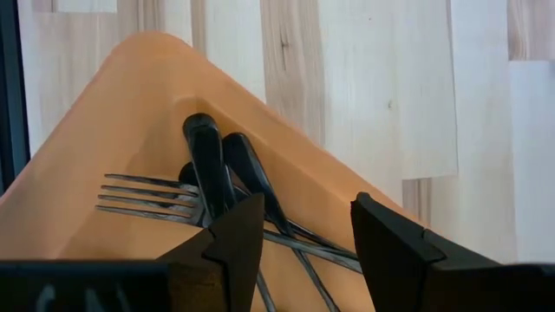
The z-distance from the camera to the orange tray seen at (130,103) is 17 centimeters.
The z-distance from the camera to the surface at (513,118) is 20 centimeters.
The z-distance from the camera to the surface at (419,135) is 19 centimeters.
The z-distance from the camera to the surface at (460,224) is 20 centimeters.
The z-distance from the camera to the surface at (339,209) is 19 centimeters.
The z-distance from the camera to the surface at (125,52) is 17 centimeters.
